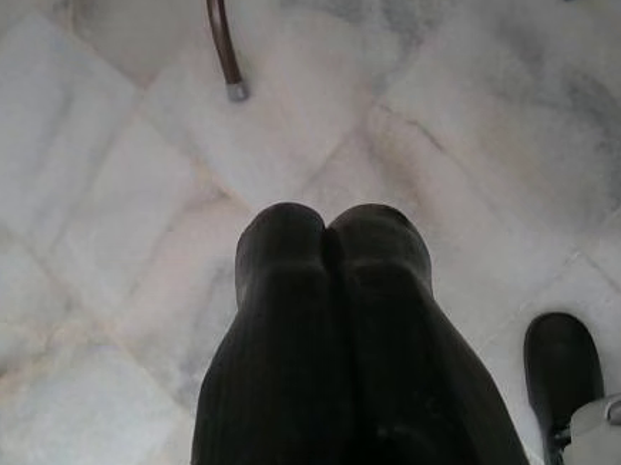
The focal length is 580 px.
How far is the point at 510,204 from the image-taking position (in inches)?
25.27

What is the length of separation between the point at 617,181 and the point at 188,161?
0.490 meters

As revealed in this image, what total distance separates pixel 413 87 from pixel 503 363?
320 mm

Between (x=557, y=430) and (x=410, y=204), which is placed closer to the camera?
(x=557, y=430)

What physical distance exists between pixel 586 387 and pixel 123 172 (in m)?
0.594

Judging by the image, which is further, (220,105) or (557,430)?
(220,105)

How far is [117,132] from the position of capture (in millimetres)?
780

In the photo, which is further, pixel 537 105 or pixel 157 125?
pixel 157 125

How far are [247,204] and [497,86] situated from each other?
0.318 metres

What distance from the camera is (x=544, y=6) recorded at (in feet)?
2.133

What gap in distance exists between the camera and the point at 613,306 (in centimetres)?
61.3

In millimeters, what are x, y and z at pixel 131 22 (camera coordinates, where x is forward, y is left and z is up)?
(794, 249, 293)

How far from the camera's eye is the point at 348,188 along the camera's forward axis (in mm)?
684

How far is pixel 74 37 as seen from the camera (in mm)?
821

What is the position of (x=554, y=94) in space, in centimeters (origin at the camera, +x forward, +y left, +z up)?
(63.9, -26.3, 14.9)

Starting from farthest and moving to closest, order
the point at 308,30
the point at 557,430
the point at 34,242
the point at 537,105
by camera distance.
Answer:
the point at 34,242
the point at 308,30
the point at 537,105
the point at 557,430

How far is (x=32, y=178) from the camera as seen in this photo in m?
0.818

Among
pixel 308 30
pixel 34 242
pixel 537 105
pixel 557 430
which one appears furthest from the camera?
pixel 34 242

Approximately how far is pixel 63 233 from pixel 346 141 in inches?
16.13

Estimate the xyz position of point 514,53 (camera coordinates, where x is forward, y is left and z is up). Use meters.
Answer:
(0.653, -0.226, 0.199)

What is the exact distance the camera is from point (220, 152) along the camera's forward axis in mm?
731

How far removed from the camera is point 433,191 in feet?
2.170

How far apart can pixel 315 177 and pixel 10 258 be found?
459mm
